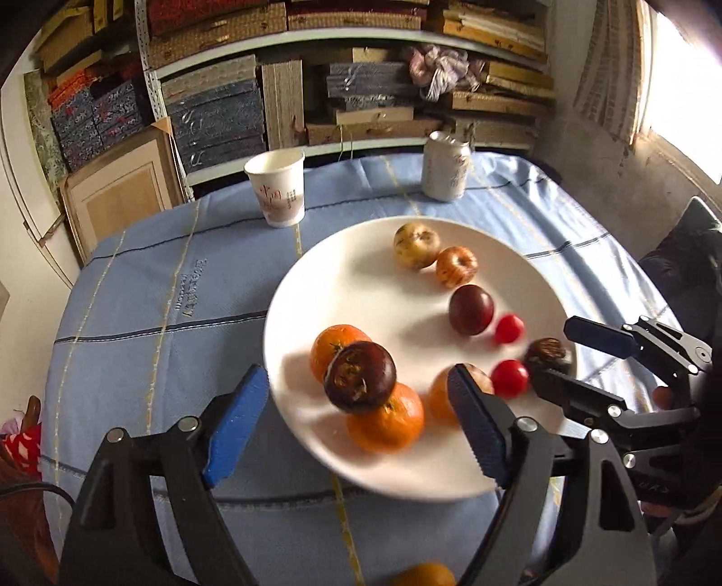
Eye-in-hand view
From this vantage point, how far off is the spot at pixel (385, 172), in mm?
Roughly 411 mm from the viewpoint.

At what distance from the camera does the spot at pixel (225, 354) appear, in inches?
It's about 8.7 in away.

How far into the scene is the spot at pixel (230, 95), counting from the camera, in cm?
79.0 cm, roughly.

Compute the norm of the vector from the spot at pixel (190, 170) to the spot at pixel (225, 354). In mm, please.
Just about 1133 mm.

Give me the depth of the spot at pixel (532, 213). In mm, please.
I'd estimate 353 mm.

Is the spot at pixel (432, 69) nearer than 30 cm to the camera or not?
No

